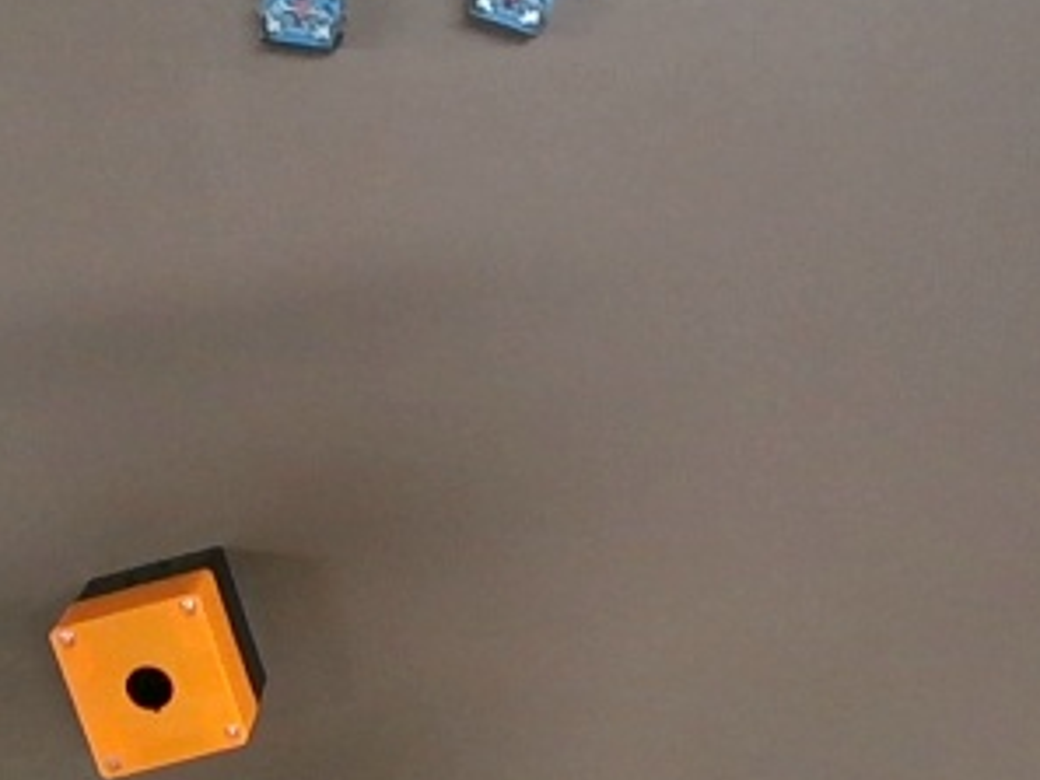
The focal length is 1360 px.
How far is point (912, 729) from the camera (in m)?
0.70
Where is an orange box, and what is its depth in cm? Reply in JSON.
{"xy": [159, 659], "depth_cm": 62.2}
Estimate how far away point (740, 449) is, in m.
0.67
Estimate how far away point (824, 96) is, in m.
0.63
